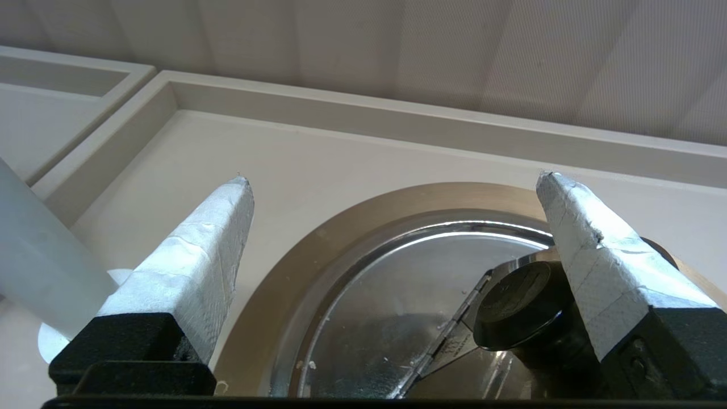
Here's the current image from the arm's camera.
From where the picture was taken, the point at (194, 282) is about 0.09 m away.
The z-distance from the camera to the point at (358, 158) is 0.25 m.
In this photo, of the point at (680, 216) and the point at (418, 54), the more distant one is the point at (418, 54).
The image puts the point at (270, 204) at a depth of 0.22 m.
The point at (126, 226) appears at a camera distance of 0.21 m.
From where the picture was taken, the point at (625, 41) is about 0.23 m away.
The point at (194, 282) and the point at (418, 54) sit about 0.24 m from each other.
